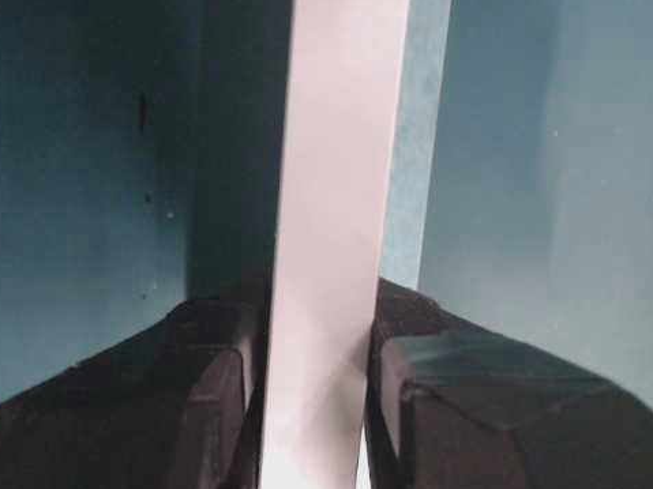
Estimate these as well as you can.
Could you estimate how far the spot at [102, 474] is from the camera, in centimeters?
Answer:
6.8 cm.
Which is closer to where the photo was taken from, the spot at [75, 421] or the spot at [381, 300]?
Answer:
The spot at [75, 421].
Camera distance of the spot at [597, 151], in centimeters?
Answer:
15.6 cm.
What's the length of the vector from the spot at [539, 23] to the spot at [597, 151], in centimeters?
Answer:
2.5 cm.
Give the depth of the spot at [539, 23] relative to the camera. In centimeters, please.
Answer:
14.8 cm.
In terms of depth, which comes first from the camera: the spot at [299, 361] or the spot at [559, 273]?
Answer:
The spot at [299, 361].
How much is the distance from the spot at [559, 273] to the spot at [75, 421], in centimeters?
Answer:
10.9 cm.
